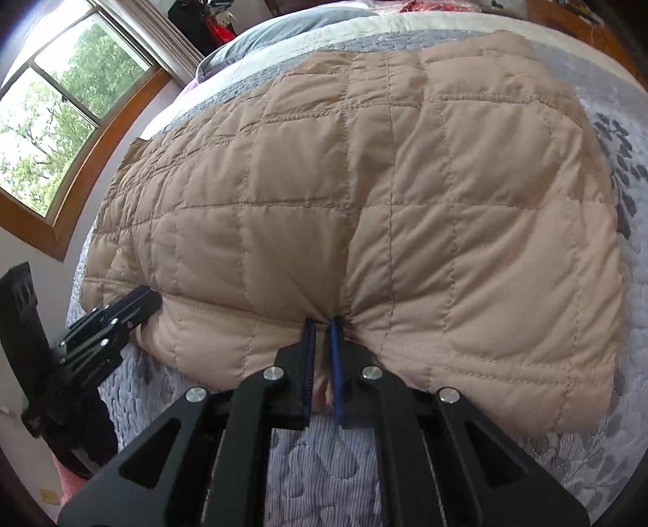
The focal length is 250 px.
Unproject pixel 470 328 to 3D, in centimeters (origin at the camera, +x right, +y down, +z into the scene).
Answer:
(5.5, 2.3, 8.0)

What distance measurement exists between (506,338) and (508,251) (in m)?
0.032

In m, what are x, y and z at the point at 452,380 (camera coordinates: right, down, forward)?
(0.047, 0.042, 0.077)

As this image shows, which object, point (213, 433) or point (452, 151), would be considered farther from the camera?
point (452, 151)

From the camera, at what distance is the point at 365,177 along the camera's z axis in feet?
0.354

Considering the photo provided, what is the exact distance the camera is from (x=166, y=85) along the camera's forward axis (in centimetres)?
112.7

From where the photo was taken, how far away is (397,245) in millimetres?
97

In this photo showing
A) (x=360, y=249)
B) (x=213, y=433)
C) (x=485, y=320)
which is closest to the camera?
(x=213, y=433)

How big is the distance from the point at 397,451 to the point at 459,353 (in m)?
0.052

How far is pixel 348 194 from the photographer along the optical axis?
0.367 feet

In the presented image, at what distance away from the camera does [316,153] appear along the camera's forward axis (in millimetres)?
110

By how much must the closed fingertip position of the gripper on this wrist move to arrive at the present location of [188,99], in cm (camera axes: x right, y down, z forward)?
(-34.5, -45.7, 32.1)

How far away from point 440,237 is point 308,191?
64 mm

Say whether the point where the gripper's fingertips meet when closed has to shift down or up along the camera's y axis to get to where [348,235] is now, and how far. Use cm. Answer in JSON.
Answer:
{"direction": "up", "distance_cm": 5.1}

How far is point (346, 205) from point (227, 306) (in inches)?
3.53

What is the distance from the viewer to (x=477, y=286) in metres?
0.081

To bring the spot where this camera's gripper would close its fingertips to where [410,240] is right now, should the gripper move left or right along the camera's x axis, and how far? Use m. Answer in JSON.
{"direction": "right", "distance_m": 0.033}

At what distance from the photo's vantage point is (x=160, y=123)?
0.466 m

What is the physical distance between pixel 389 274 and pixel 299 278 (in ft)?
0.142

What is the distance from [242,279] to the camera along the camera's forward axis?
5.04 inches

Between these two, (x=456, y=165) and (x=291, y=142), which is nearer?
(x=456, y=165)

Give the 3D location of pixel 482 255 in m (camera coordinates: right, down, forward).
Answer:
(0.059, -0.004, 0.080)

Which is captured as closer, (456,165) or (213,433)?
(213,433)

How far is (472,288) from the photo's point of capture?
0.082 metres

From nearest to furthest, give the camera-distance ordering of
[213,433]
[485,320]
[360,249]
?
[213,433] < [485,320] < [360,249]

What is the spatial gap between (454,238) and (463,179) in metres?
0.024

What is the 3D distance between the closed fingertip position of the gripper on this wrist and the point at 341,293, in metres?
0.029
